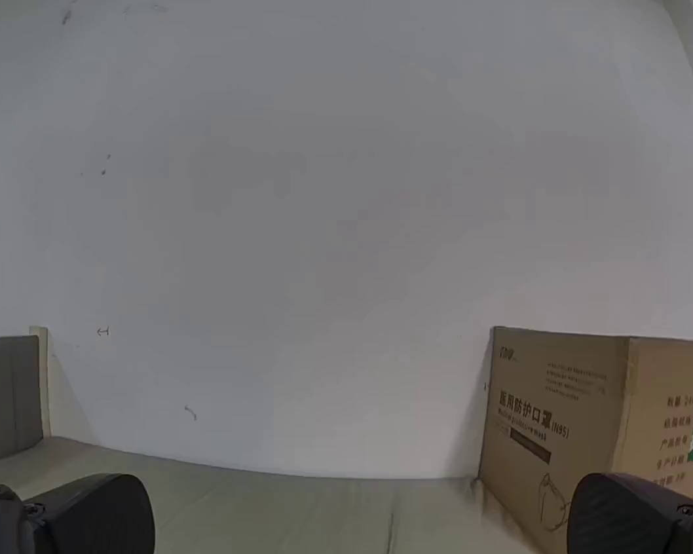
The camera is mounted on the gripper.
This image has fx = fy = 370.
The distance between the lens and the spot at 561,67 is 121.2 centimetres.
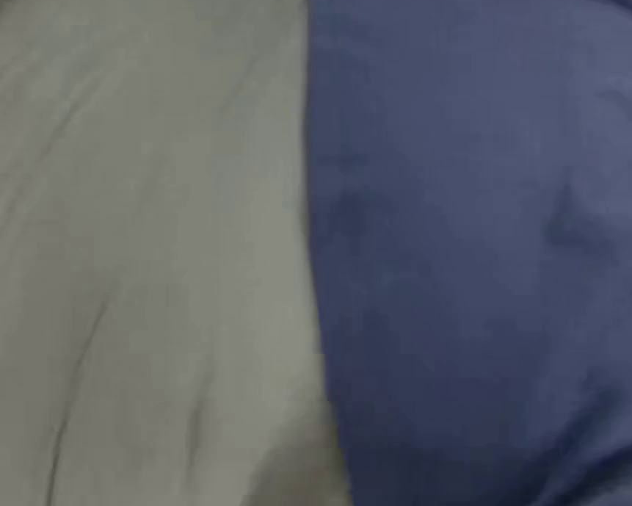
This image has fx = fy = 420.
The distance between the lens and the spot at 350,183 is 17.2 centimetres.
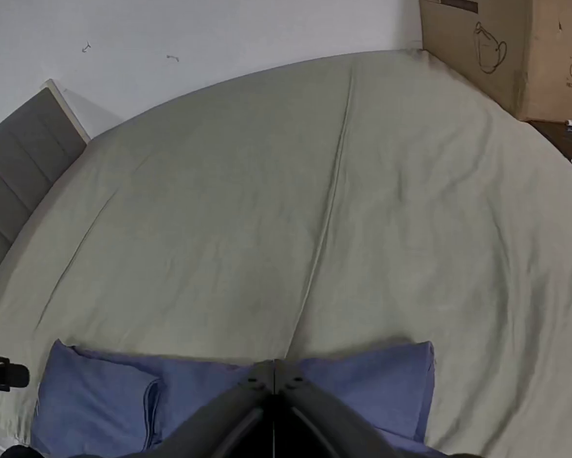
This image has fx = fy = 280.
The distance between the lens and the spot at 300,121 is 54.7 centimetres.
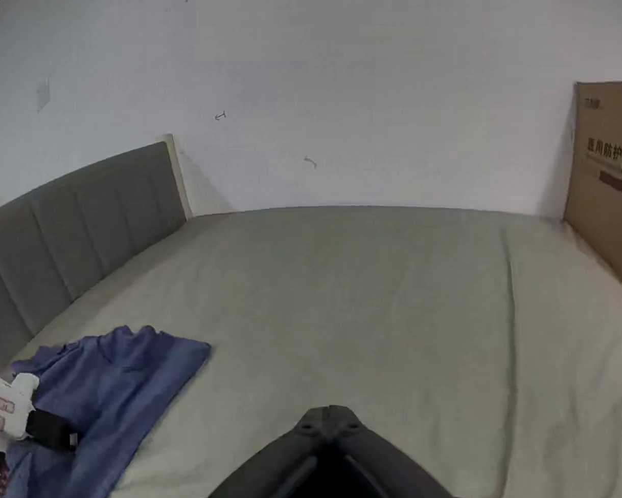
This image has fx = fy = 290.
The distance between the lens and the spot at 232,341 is 44.3 centimetres.
